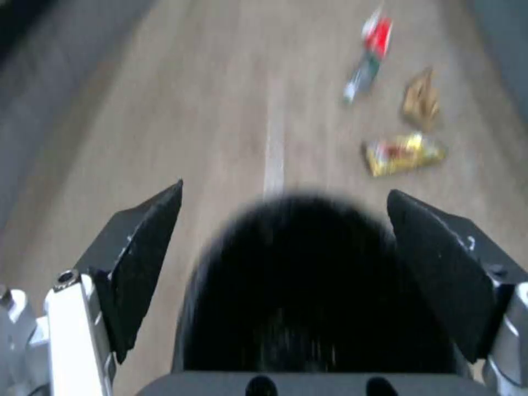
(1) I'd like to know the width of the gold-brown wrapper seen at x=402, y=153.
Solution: 8.8 centimetres
